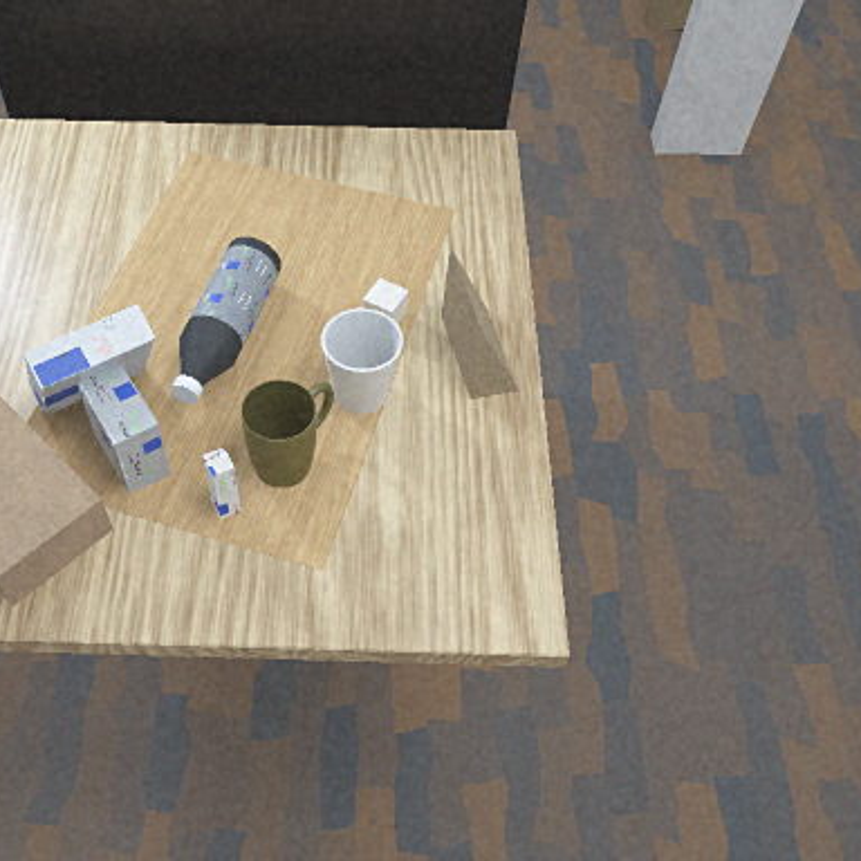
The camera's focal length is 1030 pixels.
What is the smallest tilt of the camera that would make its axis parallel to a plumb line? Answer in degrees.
35 deg
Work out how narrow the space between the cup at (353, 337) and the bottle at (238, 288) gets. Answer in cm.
10cm
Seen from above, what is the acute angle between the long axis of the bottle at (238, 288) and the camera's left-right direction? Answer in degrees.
75 deg
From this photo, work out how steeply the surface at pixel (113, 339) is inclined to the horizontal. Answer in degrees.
29 deg
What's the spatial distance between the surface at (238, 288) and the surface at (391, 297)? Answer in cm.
17cm
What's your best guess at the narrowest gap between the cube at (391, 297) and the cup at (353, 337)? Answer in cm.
6cm
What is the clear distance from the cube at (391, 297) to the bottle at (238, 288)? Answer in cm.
11cm
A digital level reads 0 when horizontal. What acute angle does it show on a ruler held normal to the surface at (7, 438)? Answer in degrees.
90 deg
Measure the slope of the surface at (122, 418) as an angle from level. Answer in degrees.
0 deg
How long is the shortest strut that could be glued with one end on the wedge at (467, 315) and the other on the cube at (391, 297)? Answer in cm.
4cm
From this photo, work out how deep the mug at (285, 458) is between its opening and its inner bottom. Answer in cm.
9cm
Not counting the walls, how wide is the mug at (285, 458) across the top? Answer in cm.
7cm
